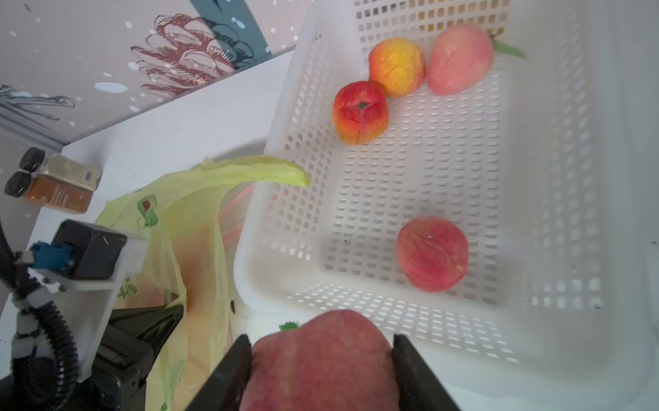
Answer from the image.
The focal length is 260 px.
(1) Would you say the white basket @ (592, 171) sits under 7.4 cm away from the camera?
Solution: nope
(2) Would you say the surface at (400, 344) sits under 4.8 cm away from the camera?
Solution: nope
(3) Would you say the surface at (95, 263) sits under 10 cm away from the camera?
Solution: nope
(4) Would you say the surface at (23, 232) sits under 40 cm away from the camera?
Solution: nope
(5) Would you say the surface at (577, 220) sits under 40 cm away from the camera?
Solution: yep
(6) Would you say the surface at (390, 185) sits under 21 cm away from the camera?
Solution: nope
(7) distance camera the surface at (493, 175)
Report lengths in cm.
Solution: As far as I can tell, the surface at (493, 175) is 28 cm from the camera.
